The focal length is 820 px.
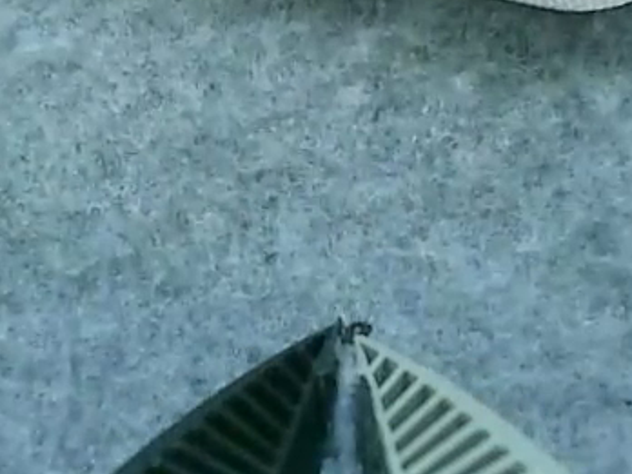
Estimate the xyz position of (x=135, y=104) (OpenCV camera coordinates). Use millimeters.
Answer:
(-33, -24, 151)

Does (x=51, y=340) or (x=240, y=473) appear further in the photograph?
(x=51, y=340)

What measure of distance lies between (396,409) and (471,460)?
1.6 cm

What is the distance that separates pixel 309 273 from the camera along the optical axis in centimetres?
14.2

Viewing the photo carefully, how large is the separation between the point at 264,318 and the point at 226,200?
0.022 metres

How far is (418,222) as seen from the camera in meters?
0.138

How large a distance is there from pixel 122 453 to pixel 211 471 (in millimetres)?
53

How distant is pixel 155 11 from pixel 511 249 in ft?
0.255

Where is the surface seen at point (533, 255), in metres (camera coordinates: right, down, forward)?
(0.036, 0.003, 0.133)

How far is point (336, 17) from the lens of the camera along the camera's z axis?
0.144 meters

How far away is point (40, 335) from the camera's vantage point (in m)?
0.152

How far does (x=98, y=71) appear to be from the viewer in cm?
15.4

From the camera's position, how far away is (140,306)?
0.485 feet

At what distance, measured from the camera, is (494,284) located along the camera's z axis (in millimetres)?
134

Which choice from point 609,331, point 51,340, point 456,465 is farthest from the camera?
point 51,340

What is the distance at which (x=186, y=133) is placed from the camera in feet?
0.488

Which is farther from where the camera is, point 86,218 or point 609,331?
point 86,218

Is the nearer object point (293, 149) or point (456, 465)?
point (456, 465)

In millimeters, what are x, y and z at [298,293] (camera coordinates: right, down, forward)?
(-3, 10, 142)

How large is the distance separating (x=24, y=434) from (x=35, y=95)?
6.2 cm

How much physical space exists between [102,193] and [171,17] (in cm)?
3.4

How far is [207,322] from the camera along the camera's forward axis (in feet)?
0.475

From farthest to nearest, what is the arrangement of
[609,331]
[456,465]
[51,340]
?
[51,340], [609,331], [456,465]
